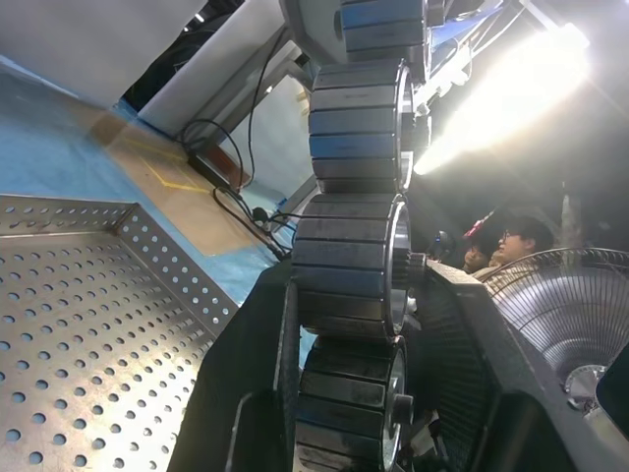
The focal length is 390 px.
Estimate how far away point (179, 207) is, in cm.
58.4
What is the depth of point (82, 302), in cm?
26.4
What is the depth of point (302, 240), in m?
0.091
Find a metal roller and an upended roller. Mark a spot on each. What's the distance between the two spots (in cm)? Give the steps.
Metal roller: at (361, 103), depth ≈ 9.5 cm
Upended roller: at (352, 240), depth ≈ 8.8 cm
Difference across the image ≈ 3.4 cm
Depth difference = 9.5 − 8.8 = 0.7 cm
Total distance = √(difference across the image² + depth difference²) = √(3.4² + 0.7²) = 3.5 cm
